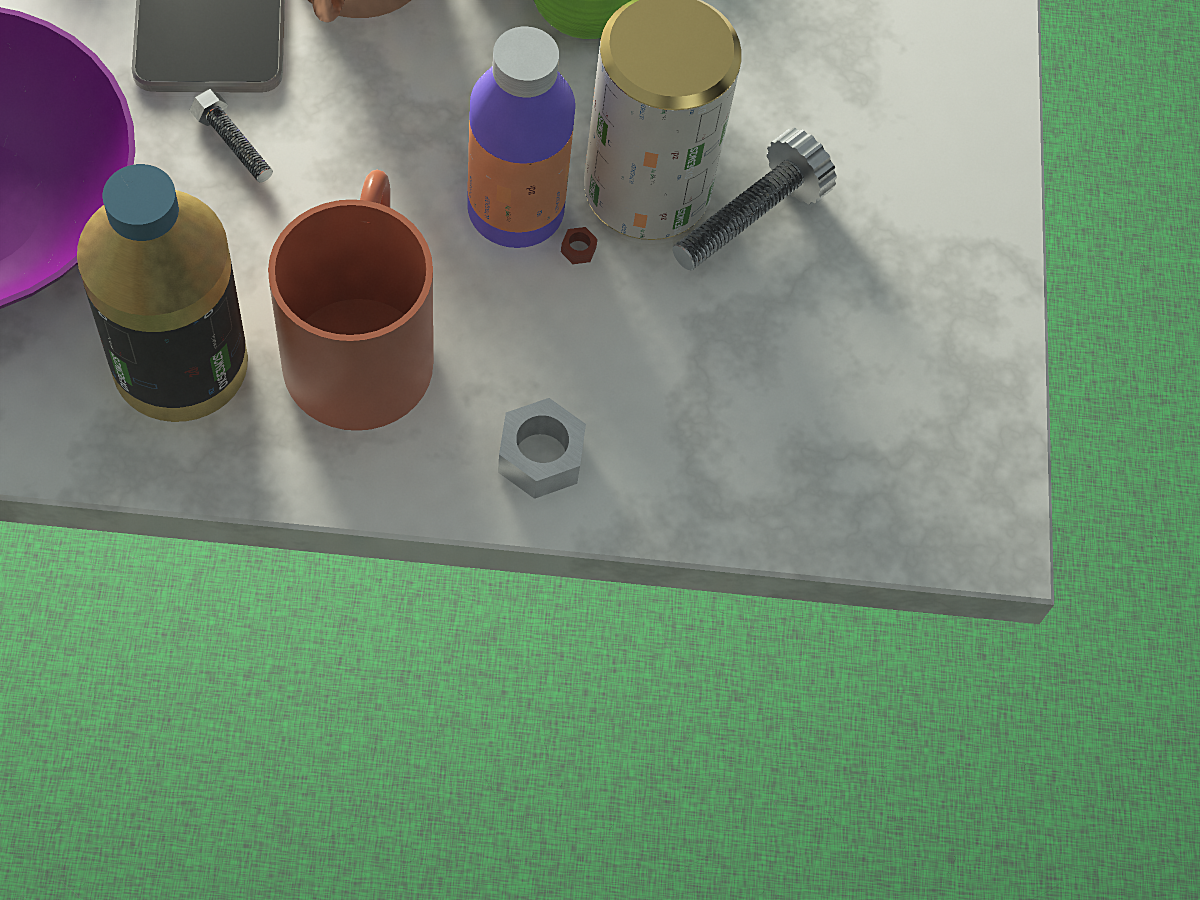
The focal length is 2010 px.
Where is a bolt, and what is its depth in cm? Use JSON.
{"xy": [786, 177], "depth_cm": 101.8}
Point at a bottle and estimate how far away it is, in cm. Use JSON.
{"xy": [163, 296], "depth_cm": 86.5}
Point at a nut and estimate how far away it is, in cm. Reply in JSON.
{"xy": [545, 424], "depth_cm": 96.3}
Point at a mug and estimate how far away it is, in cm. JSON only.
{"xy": [354, 293], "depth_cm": 98.8}
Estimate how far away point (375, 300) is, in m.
0.993
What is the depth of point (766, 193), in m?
1.012
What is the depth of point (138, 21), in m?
1.050
